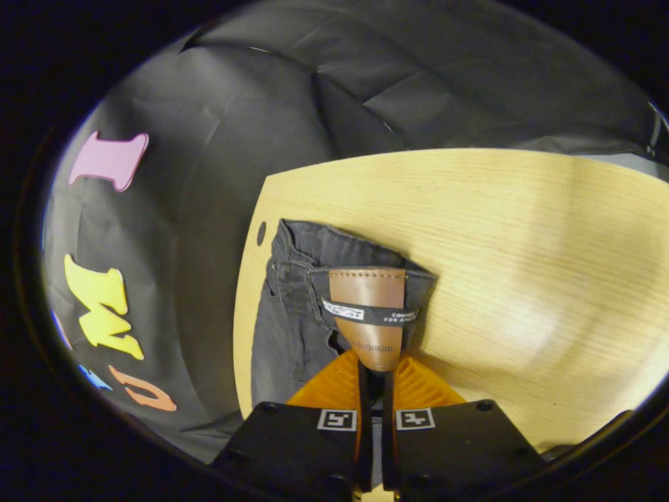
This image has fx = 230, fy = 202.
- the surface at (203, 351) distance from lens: 23 inches.
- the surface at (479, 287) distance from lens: 4 inches.
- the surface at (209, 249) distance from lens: 21 inches.
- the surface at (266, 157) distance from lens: 22 inches.
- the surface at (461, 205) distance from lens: 5 inches.
